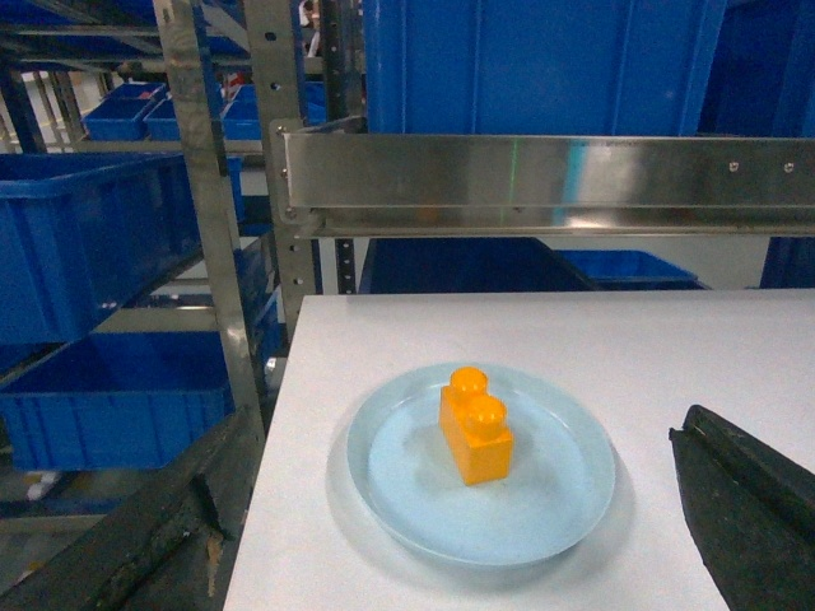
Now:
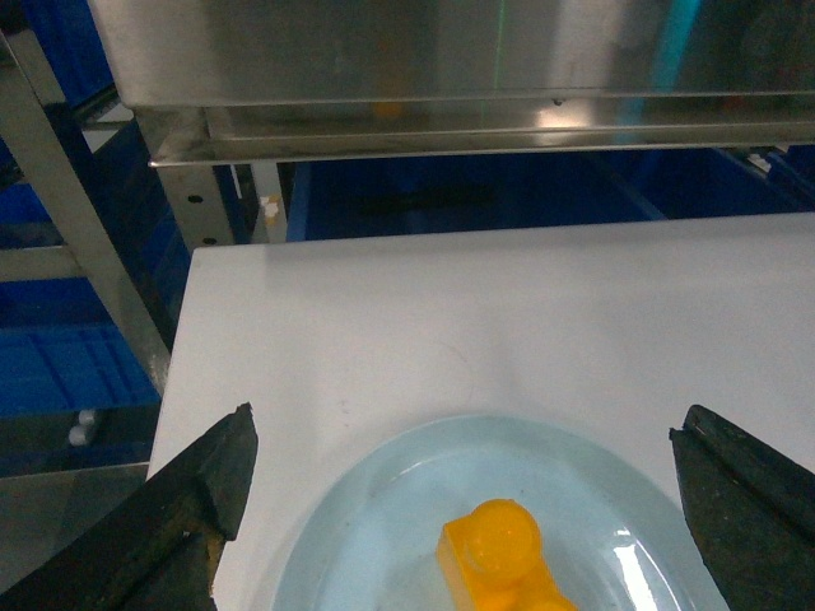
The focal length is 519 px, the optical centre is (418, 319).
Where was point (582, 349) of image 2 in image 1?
[540, 349]
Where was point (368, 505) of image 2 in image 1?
[403, 403]
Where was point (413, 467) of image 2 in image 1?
[429, 388]
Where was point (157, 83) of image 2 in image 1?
[307, 195]
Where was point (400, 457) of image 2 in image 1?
[422, 381]
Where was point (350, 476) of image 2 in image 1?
[394, 384]
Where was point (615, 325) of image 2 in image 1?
[564, 340]
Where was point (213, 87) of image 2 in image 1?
[335, 196]
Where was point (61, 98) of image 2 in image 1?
[233, 215]
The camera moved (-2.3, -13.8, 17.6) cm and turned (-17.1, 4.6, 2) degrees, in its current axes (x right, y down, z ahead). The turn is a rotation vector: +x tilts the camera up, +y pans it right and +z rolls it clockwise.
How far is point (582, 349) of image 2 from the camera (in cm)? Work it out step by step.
Same point in image 1: (540, 349)
Lens distortion: small
Without the rotation = (540, 349) rotated by (17.1, -4.6, -2) degrees = (498, 189)
Shift in y = 189 − 349 = -160 px
Pixels from centre = 189 − 319 = -130 px
Depth = (focal length × move down − pixels from centre × move ahead) ÷ shift = (519 × (-13.8) − (-130) × 17.6) ÷ (-160) = (-7162.2 − (-2288)) ÷ (-160) = -4874.2 ÷ (-160) = 30.5 cm
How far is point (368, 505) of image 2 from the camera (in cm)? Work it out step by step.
Same point in image 1: (403, 403)
Lens distortion: small
Without the rotation = (403, 403) rotated by (17.1, -4.6, -2) degrees = (361, 248)
Shift in y = 248 − 505 = -257 px
Pixels from centre = 248 − 319 = -71 px
Depth = (focal length × move down − pixels from centre × move ahead) ÷ shift = (519 × (-13.8) − (-71) × 17.6) ÷ (-257) = (-7162.2 − (-1249.6)) ÷ (-257) = -5912.6 ÷ (-257) = 23.0 cm
